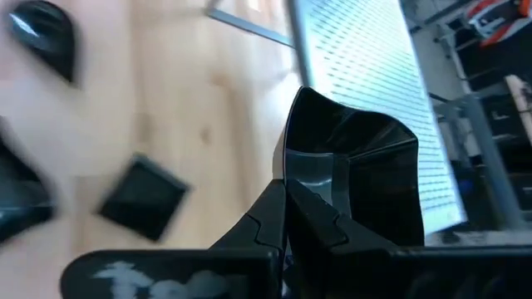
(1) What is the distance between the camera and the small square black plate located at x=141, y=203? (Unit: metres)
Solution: roughly 0.244 m
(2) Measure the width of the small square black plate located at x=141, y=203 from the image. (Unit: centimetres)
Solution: roughly 5.5 cm
